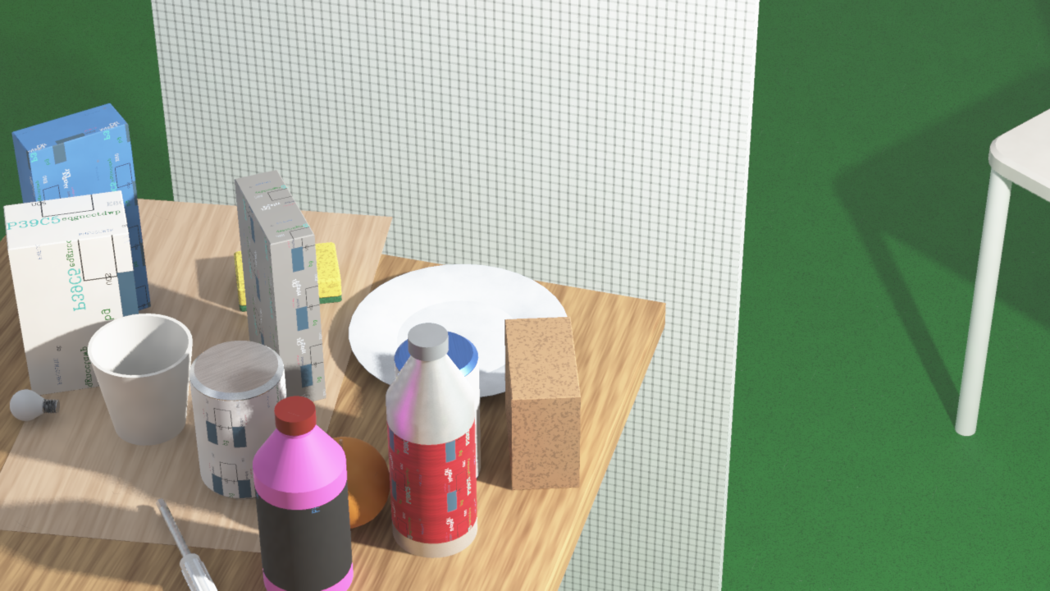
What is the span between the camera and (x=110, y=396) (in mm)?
1882

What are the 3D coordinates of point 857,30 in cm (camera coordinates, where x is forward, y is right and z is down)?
(405.8, 58.2, -46.3)

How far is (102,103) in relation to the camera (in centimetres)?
387.7

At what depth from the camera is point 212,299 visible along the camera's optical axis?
6.802 feet

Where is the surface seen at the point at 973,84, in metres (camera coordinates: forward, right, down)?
(3.913, 0.757, -0.355)

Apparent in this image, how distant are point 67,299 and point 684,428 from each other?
33.52 inches

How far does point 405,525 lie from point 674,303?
72.1 cm

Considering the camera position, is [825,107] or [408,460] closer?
[408,460]

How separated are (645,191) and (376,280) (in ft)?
1.28

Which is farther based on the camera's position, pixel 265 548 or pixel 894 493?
pixel 894 493

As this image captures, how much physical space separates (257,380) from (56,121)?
31.8 cm

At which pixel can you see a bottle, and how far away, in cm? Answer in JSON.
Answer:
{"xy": [431, 449], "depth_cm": 173.7}

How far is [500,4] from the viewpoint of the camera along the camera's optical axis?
2294 millimetres

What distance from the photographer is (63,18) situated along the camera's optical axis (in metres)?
4.10

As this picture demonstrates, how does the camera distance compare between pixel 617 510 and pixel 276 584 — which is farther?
pixel 617 510

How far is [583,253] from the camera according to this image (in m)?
2.44

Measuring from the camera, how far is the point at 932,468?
3.13m

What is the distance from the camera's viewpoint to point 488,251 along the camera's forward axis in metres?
2.48
